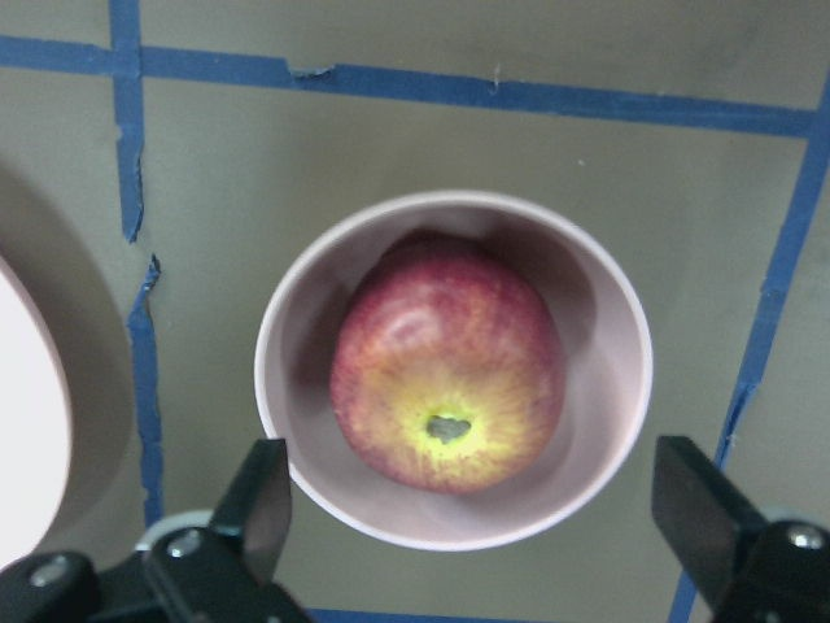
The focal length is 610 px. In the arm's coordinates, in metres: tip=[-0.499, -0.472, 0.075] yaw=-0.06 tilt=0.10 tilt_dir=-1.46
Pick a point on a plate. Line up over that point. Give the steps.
Plate: at (35, 418)
Where the gripper would land: (466, 432)
Gap right in the picture ≈ -0.164 m
Gap up in the picture ≈ -0.023 m (measured parallel to the ground, though from here the point appears above the landing spot)
Picture right, in the arm's axes = (cos(yaw), sin(yaw)) = (cos(-0.06), sin(-0.06)) = (0.998, -0.060)
Picture up, in the arm's axes = (-sin(yaw), cos(yaw)) = (0.060, 0.998)
Move = gap right × picture right + gap up × picture up = -0.164 × (0.998, -0.060) + (-0.023) × (0.060, 0.998) = (-0.165, -0.013) m
New position = tip + move = (-0.499, -0.472) + (-0.165, -0.013) = (-0.664, -0.485) m
Length of the move = √((-0.165)² + (-0.013)²) = 0.166 m
Lined up before moving (within 0.02 m)? 0.166 ≥ 0.02, so no
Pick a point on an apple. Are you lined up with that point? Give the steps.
Apple: at (448, 377)
Where the gripper would land: (466, 432)
Gap right in the picture ≈ -0.005 m
Gap up in the picture ≈ 0.018 m
Picture right, in the arm's axes = (cos(yaw), sin(yaw)) = (cos(-0.06), sin(-0.06)) = (0.998, -0.060)
Picture up, in the arm's axes = (-sin(yaw), cos(yaw)) = (0.060, 0.998)
Move = gap right × picture right + gap up × picture up = -0.005 × (0.998, -0.060) + 0.018 × (0.060, 0.998) = (-0.004, 0.018) m
New position = tip + move = (-0.499, -0.472) + (-0.004, 0.018) = (-0.503, -0.454) m
Length of the move = √((-0.004)² + 0.018²) = 0.018 m
Lined up (within 0.02 m)? 0.018 < 0.02, so yes
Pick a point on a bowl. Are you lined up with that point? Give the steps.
Bowl: at (589, 295)
Where the gripper would land: (466, 432)
Gap right in the picture ≈ 0.045 m
Gap up in the picture ≈ 0.027 m
Picture right, in the arm's axes = (cos(yaw), sin(yaw)) = (cos(-0.06), sin(-0.06)) = (0.998, -0.060)
Picture up, in the arm's axes = (-sin(yaw), cos(yaw)) = (0.060, 0.998)
Move = gap right × picture right + gap up × picture up = 0.045 × (0.998, -0.060) + 0.027 × (0.060, 0.998) = (0.047, 0.024) m
New position = tip + move = (-0.499, -0.472) + (0.047, 0.024) = (-0.452, -0.448) m
Length of the move = √(0.047² + 0.024²) = 0.053 m
Lined up (within 0.02 m)? 0.053 ≥ 0.02, so no
